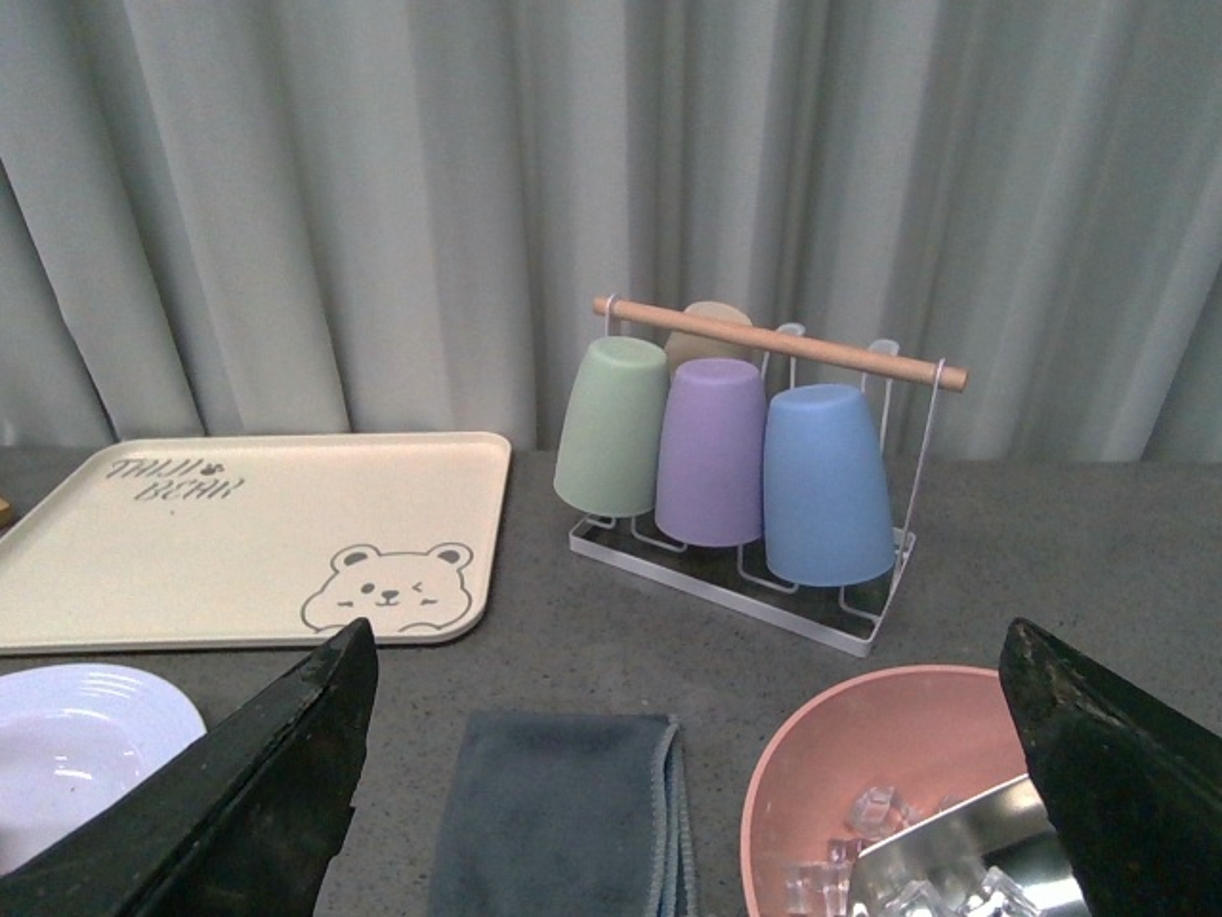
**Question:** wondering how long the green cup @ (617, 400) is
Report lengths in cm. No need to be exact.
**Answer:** It comes to about 12 centimeters.

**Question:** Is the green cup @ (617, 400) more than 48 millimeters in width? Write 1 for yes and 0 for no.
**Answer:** 1

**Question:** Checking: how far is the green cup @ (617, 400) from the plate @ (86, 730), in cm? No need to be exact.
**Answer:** Roughly 36 centimeters in a straight line.

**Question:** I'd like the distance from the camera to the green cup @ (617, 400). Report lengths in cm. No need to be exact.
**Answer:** It's roughly 49 centimeters from the lens.

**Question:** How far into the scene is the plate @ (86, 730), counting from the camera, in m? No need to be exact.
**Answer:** Around 0.42 meters.

